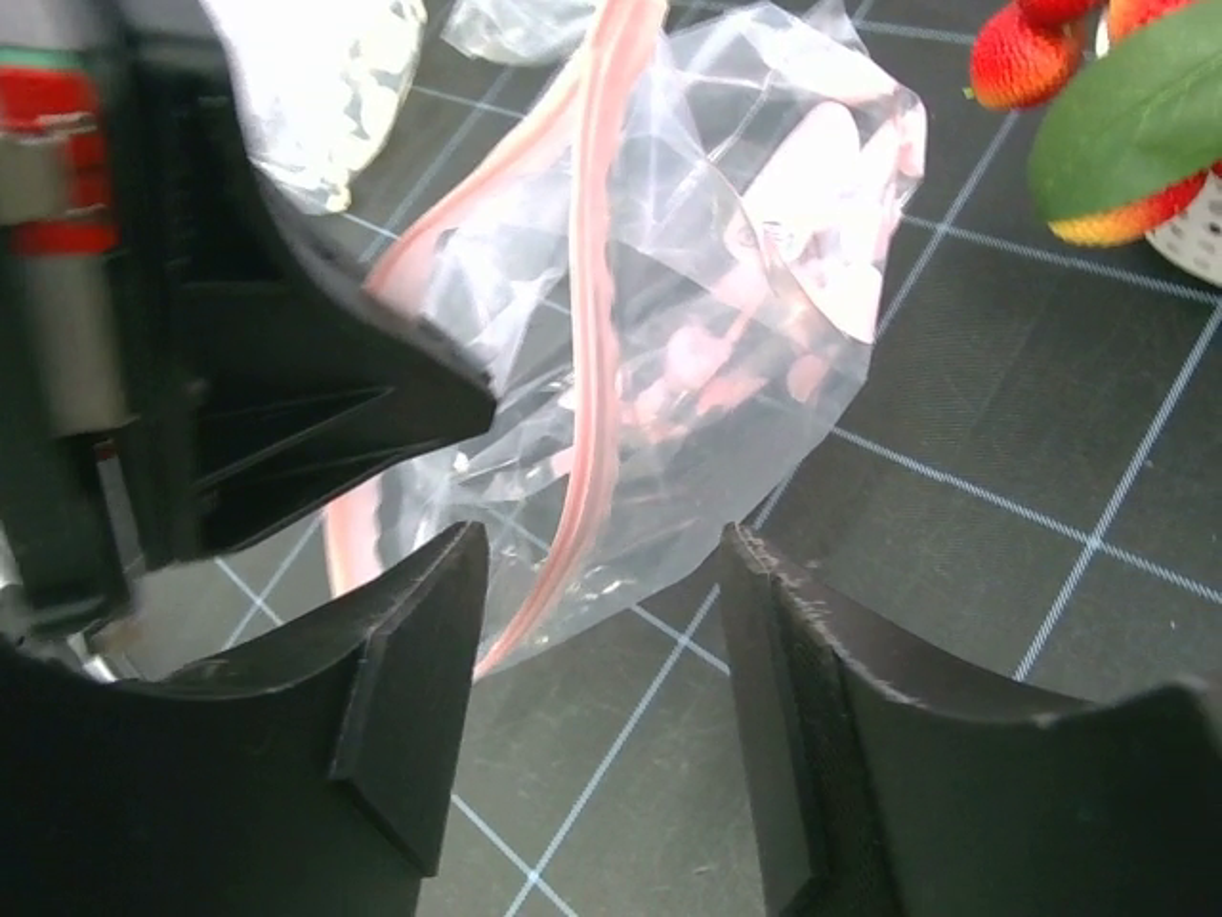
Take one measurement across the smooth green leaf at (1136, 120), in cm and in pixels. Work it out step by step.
True span ≈ 3.7 cm
Endpoints: (1105, 58), (1168, 183)
Apparent span = √((1168 − 1105)² + (183 − 58)²) = 140 px
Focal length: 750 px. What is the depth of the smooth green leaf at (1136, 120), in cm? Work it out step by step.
Distance from the camera = focal length × true span / apparent span = 750 × 3.7 / 140 = 19.8 cm
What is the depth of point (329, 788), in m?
0.07
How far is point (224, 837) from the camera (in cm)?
5.5
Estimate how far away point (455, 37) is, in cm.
50.2
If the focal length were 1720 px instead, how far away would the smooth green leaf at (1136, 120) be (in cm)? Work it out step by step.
Distance from the camera = focal length × true span / apparent span = 1720 × 3.7 / 140 = 45.5 cm
